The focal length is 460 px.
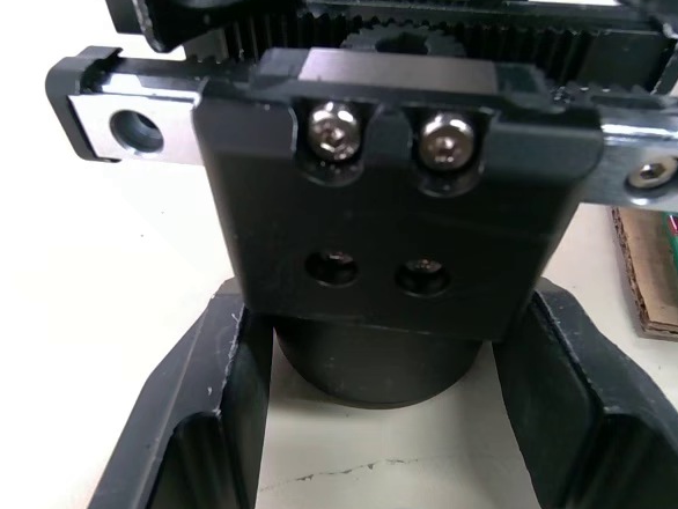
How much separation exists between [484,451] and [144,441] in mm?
60

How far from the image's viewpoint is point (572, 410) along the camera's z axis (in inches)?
2.37

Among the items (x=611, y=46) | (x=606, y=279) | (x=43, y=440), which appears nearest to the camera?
(x=611, y=46)

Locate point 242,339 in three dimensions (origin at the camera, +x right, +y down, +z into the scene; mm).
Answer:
(-14, 12, 66)

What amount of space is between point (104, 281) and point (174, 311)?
20 mm

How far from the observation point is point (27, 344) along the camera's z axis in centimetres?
9.8

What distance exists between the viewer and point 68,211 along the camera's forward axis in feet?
0.410

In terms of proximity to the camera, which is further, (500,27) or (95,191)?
(95,191)

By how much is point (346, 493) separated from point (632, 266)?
0.278 feet

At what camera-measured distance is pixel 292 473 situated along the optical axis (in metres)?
0.082

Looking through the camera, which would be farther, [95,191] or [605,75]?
[95,191]

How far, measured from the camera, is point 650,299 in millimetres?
102

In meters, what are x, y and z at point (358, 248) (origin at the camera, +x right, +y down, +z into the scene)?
(0.002, -0.001, 0.053)

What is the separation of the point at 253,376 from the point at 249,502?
0.058 ft

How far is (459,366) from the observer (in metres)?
0.080

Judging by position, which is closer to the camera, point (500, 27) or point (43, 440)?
point (500, 27)

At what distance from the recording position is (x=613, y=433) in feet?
0.186

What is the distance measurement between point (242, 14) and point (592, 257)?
98mm

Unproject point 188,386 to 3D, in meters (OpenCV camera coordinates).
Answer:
(-0.019, 0.017, 0.060)

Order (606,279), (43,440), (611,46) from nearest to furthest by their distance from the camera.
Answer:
1. (611,46)
2. (43,440)
3. (606,279)

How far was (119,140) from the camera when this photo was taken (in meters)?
0.060

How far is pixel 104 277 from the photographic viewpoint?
10.9cm

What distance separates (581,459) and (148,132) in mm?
71
